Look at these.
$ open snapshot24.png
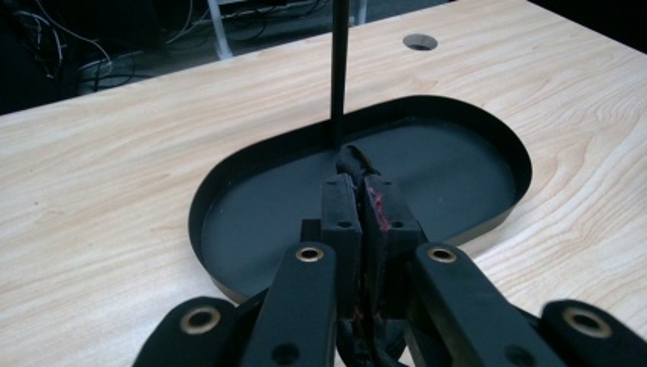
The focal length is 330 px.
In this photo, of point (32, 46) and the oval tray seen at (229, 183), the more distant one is point (32, 46).
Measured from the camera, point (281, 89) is 40.3 cm away.
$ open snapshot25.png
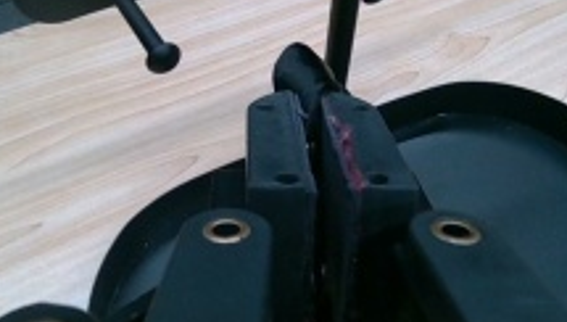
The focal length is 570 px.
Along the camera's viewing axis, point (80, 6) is 15.9 cm out.
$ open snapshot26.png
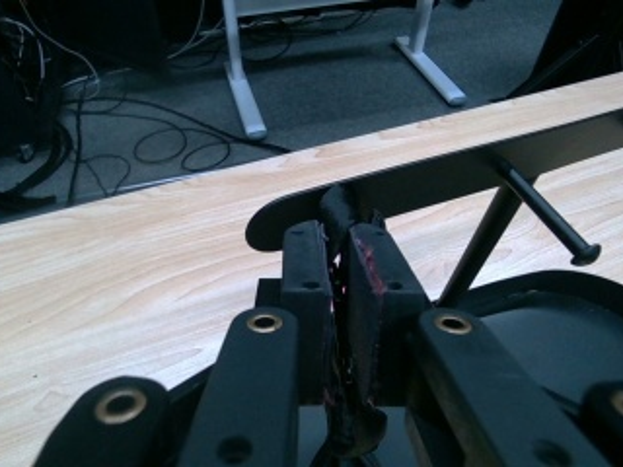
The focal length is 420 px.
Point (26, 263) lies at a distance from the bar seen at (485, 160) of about 35.7 cm.
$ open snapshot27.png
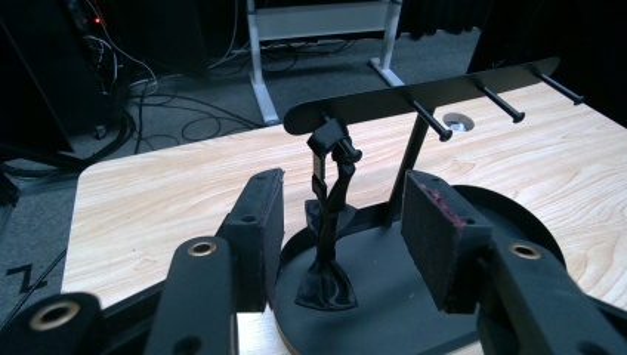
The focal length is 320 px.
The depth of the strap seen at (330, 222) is 25.4 cm.
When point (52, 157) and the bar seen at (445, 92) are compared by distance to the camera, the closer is the bar seen at (445, 92).
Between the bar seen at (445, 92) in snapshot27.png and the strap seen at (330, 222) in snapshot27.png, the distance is 12.9 cm.
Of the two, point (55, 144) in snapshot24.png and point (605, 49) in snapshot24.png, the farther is point (605, 49) in snapshot24.png.
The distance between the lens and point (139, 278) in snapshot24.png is 25.0 cm.
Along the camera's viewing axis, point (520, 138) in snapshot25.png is 36.1 cm out.
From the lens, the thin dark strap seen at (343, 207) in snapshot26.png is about 10.1 cm away.
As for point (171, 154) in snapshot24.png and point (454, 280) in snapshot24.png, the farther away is point (171, 154) in snapshot24.png.
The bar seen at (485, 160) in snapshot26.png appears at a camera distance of 14.2 cm.
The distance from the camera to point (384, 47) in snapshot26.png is 180.6 cm.
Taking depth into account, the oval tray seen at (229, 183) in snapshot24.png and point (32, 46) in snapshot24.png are 150.8 cm apart.
